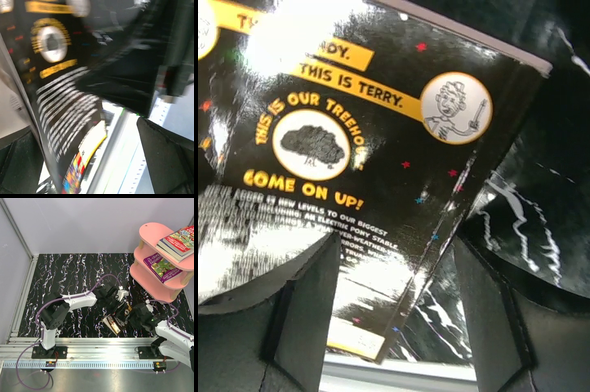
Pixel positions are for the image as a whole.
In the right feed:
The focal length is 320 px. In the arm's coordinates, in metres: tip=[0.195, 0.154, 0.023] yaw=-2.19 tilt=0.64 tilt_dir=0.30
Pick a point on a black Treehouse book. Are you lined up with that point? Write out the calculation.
Black Treehouse book: pixel (340, 147)
Going straight down, the gripper lands at: (396, 240)
Offset right in the picture ≈ -0.013 m
Offset up in the picture ≈ 0.048 m
Picture right, in the arm's axes = (cos(yaw), sin(yaw)) = (cos(-2.19), sin(-2.19)) = (-0.580, -0.814)
Picture up, in the arm's axes = (-sin(yaw), cos(yaw)) = (0.814, -0.580)
Move = offset right · picture right + offset up · picture up = -0.013 · (-0.580, -0.814) + 0.048 · (0.814, -0.580) = (0.047, -0.017) m
New position = tip + move = (0.195, 0.154) + (0.047, -0.017) = (0.242, 0.137) m
Length of the move = √(0.047² + (-0.017)²) = 0.050 m
Lined up (within 0.02 m)? 0.050 ≥ 0.02, so no
